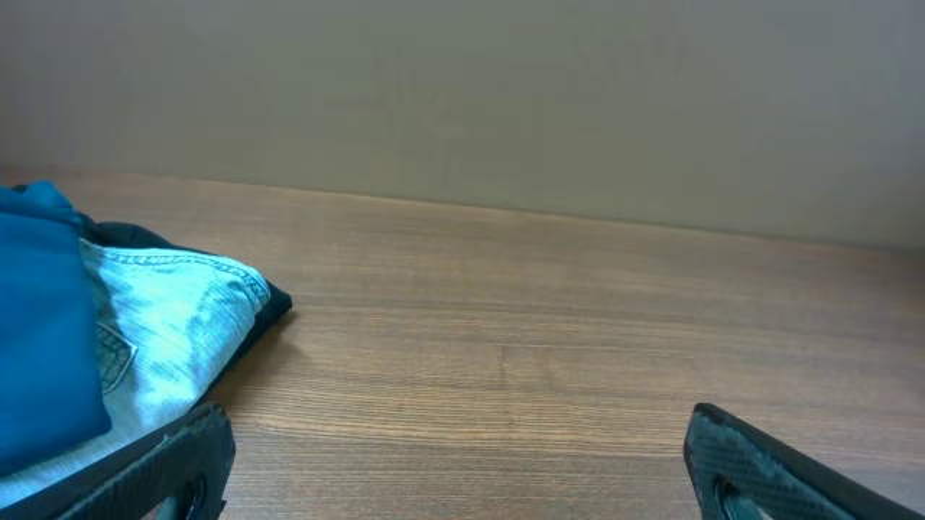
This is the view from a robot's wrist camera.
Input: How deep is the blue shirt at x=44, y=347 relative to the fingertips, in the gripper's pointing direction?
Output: 10.7 cm
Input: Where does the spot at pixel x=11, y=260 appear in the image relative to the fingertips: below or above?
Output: Above
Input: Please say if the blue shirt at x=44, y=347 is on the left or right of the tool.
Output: Left
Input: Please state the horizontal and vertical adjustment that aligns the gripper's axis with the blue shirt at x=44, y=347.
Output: Left 19.7 cm, then down 6.1 cm
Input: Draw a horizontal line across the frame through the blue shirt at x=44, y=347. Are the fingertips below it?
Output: Yes
